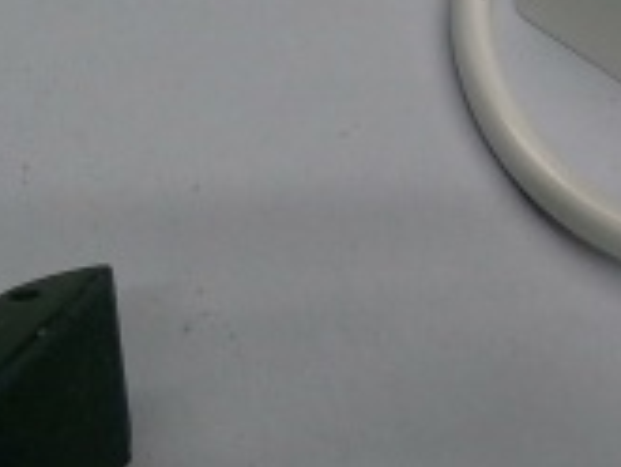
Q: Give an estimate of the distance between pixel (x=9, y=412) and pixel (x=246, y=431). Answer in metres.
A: 0.040 m.
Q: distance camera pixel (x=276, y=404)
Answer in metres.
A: 0.110 m.
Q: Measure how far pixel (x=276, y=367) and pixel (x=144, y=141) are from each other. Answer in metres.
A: 0.041 m.
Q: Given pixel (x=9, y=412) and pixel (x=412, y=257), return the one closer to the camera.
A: Pixel (x=9, y=412).
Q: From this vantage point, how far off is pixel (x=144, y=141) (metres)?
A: 0.129 m.
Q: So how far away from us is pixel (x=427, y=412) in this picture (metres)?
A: 0.111 m.
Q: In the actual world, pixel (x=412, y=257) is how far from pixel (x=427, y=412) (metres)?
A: 0.025 m.
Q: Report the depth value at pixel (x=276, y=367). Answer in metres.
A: 0.113 m.
